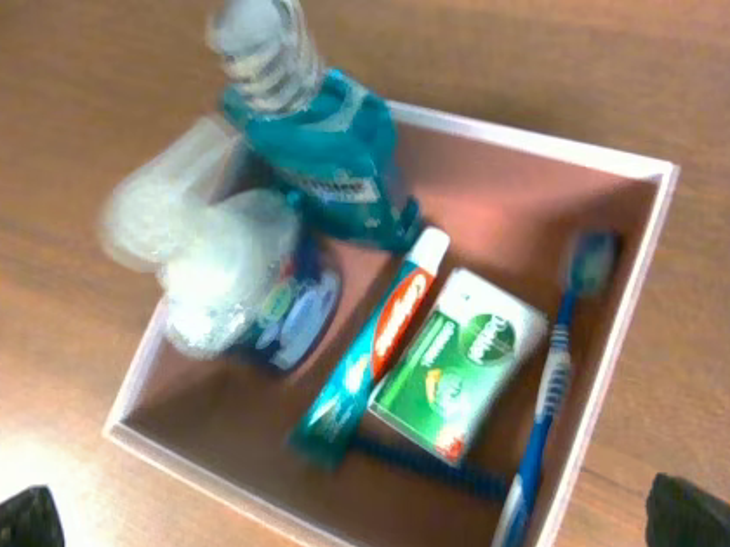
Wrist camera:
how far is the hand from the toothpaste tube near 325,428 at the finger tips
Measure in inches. 8.3 inches
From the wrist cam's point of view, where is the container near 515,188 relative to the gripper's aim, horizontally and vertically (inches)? 3.6 inches to the right, then 0.4 inches up
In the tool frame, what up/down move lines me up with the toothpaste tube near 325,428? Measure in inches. 4.4 inches down
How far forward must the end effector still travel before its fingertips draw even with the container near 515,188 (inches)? 8.4 inches
